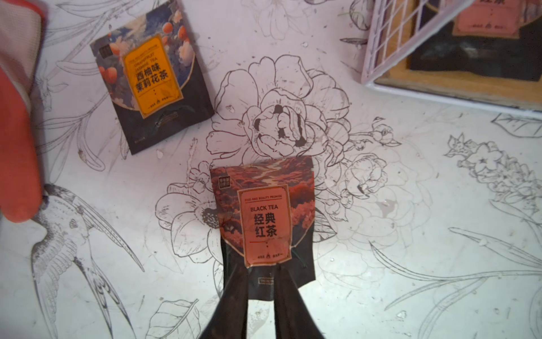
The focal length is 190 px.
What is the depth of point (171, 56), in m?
0.14
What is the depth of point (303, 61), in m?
0.14
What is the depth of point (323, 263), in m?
0.14
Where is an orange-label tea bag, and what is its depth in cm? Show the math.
Location: (266, 218)
Edge pixels: (262, 187), (270, 264)
Span in pixels = sqrt((270 - 262)^2 + (264 - 187)^2) = 77 px
True span ≈ 5.3 cm
Depth = focal length * true span / span in pixels = 190 * 5.3 / 77 = 13.1 cm
